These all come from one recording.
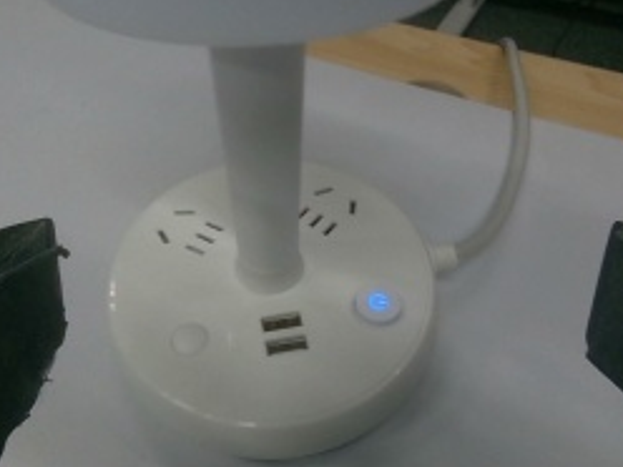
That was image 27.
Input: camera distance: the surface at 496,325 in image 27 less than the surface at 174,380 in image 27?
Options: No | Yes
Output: No
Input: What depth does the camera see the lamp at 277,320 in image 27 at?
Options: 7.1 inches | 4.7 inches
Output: 7.1 inches
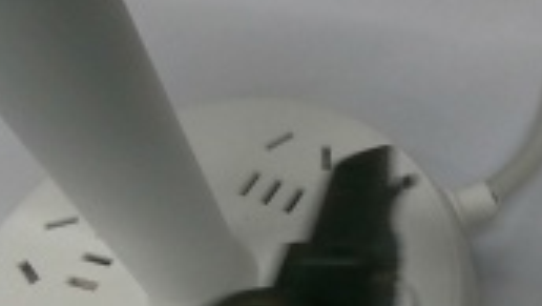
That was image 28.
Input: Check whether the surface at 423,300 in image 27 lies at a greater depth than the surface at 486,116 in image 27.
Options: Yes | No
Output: No
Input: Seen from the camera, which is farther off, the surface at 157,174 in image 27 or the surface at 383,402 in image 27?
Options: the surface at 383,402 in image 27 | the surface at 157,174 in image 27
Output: the surface at 157,174 in image 27
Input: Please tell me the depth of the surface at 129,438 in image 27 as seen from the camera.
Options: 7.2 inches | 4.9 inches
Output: 7.2 inches
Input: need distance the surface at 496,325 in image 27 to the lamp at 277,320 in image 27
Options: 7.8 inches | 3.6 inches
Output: 3.6 inches
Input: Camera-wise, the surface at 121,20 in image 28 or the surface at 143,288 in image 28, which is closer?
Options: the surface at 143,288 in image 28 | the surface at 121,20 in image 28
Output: the surface at 121,20 in image 28
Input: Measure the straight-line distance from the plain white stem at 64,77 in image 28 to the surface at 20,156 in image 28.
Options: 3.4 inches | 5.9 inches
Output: 5.9 inches
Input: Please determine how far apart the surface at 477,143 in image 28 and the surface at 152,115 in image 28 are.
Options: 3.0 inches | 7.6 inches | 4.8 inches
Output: 4.8 inches
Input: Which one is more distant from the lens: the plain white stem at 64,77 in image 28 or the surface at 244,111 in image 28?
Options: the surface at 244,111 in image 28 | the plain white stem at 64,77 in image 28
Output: the surface at 244,111 in image 28
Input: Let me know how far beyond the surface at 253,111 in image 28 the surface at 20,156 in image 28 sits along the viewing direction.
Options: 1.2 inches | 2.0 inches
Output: 2.0 inches
